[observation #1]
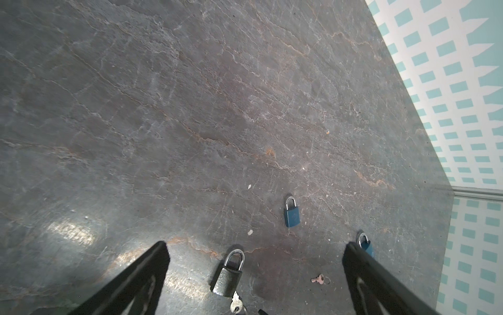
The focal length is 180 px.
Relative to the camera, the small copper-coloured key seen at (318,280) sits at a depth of 31 centimetres.
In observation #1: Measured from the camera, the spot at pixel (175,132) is 21 centimetres away.
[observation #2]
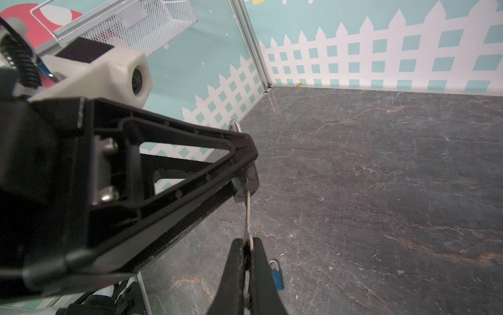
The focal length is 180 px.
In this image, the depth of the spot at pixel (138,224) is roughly 7 centimetres.
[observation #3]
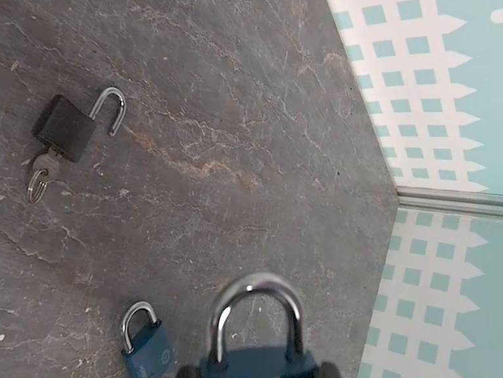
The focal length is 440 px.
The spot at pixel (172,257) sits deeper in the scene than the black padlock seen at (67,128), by 10 centimetres.
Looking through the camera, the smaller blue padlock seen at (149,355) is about 34 centimetres away.
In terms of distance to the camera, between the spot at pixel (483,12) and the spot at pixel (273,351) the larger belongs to the spot at pixel (483,12).
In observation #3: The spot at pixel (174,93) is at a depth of 36 centimetres.
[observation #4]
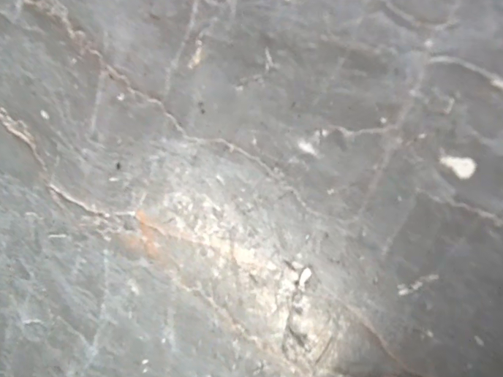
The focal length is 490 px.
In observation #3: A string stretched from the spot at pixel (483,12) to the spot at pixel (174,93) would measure 44 centimetres.
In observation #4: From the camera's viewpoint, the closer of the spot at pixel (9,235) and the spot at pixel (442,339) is the spot at pixel (442,339).
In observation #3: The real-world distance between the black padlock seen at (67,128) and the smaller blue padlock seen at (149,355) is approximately 17 centimetres.
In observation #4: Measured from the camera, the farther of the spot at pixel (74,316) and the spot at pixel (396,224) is the spot at pixel (74,316).
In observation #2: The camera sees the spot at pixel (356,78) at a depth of 53 centimetres.
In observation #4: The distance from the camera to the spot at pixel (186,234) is 11 centimetres.
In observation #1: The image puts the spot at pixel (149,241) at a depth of 19 centimetres.
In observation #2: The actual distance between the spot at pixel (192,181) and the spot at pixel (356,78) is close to 61 centimetres.
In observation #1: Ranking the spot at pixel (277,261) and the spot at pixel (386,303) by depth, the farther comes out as the spot at pixel (277,261).
